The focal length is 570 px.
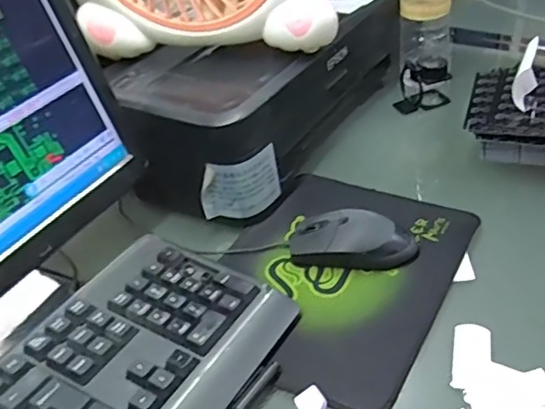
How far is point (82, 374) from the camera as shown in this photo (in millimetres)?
417

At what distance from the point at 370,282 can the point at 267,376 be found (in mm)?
130

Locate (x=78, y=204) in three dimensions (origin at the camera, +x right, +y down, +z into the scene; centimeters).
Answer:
(-15.9, 0.3, 51.5)

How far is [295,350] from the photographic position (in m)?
0.443

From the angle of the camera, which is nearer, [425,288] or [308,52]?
[425,288]

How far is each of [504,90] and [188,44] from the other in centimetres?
34.9

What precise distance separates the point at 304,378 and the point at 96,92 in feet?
0.964

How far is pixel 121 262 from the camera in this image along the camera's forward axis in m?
0.507

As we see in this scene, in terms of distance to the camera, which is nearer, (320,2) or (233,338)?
(233,338)

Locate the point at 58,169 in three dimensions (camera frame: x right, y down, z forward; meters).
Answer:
(-0.167, -0.025, 0.493)

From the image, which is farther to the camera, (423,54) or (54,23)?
(423,54)

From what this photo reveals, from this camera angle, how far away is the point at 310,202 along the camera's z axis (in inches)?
23.40

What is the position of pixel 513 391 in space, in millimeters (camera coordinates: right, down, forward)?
(172, 134, 376)

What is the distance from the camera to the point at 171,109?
538 mm

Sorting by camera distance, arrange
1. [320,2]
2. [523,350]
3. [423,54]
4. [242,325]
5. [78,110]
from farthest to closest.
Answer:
[423,54] → [320,2] → [78,110] → [242,325] → [523,350]

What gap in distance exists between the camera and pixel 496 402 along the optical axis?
0.373 m

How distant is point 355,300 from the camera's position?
0.478m

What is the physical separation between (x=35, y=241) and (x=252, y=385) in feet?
0.681

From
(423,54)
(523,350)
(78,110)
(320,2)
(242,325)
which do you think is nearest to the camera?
(523,350)

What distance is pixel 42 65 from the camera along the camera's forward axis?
0.476 metres

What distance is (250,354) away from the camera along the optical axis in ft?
1.423

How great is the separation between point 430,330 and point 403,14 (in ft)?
1.437
